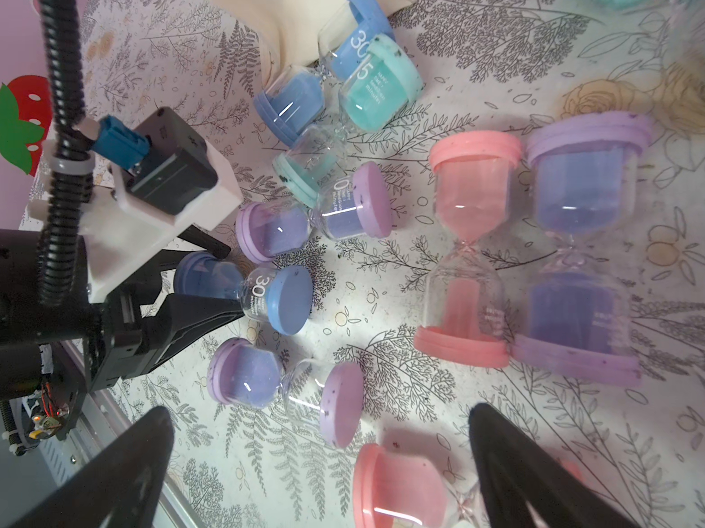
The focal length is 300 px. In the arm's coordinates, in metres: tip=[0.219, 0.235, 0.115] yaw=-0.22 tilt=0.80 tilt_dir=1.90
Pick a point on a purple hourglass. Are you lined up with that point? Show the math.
Purple hourglass: pixel (290, 390)
Going straight down, the gripper lands at: (402, 372)
Gap right in the image ≈ -0.059 m
Gap up in the image ≈ -0.009 m
Image right, in the arm's axes = (cos(yaw), sin(yaw)) = (cos(-0.22), sin(-0.22)) = (0.976, -0.218)
Image up, in the arm's axes = (-sin(yaw), cos(yaw)) = (0.218, 0.976)
Move = gap right · image right + gap up · image up = -0.059 · (0.976, -0.218) + (-0.009) · (0.218, 0.976) = (-0.060, 0.004) m
Goal = tip + move = (0.219, 0.235) + (-0.060, 0.004) = (0.159, 0.239) m
Distance to move = √((-0.060)² + 0.004²) = 0.060 m
Lined up (within 0.02 m)? 0.060 ≥ 0.02, so no
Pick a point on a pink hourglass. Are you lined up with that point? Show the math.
Pink hourglass: pixel (401, 488)
Going straight down, the gripper lands at: (402, 372)
Gap right in the image ≈ 0.003 m
Gap up in the image ≈ -0.047 m
Image right, in the arm's axes = (cos(yaw), sin(yaw)) = (cos(-0.22), sin(-0.22)) = (0.976, -0.218)
Image up, in the arm's axes = (-sin(yaw), cos(yaw)) = (0.218, 0.976)
Move = gap right · image right + gap up · image up = 0.003 · (0.976, -0.218) + (-0.047) · (0.218, 0.976) = (-0.007, -0.047) m
Goal = tip + move = (0.219, 0.235) + (-0.007, -0.047) = (0.212, 0.188) m
Distance to move = √((-0.007)² + (-0.047)²) = 0.048 m
Lined up (within 0.02 m)? 0.048 ≥ 0.02, so no
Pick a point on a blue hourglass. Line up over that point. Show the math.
Blue hourglass: pixel (261, 294)
Going straight down, the gripper lands at: (402, 372)
Gap right in the image ≈ -0.084 m
Gap up in the image ≈ 0.046 m
Image right, in the arm's axes = (cos(yaw), sin(yaw)) = (cos(-0.22), sin(-0.22)) = (0.976, -0.218)
Image up, in the arm's axes = (-sin(yaw), cos(yaw)) = (0.218, 0.976)
Move = gap right · image right + gap up · image up = -0.084 · (0.976, -0.218) + 0.046 · (0.218, 0.976) = (-0.072, 0.063) m
Goal = tip + move = (0.219, 0.235) + (-0.072, 0.063) = (0.147, 0.298) m
Distance to move = √((-0.072)² + 0.063²) = 0.096 m
Lined up already (within 0.02 m)? 0.096 ≥ 0.02, so no
